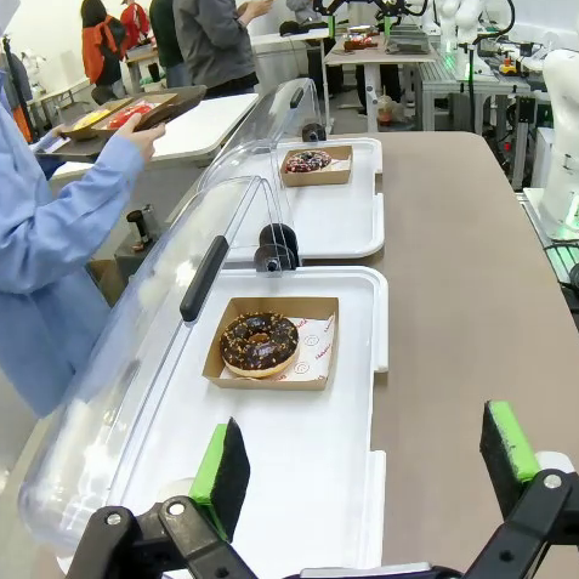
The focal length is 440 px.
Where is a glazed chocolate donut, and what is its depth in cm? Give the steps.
Location: (257, 345)
Edge pixels: (220, 345), (296, 345)
Size in the image = 296 - 220 = 76 px
Actual size ~ 8.9 cm
Distance from the camera = focal length * actual size / size in the image = 440 * 8.9 / 76 = 51.5 cm
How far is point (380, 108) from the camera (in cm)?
260.2
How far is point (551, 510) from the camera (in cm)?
7.9
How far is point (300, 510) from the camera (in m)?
0.37
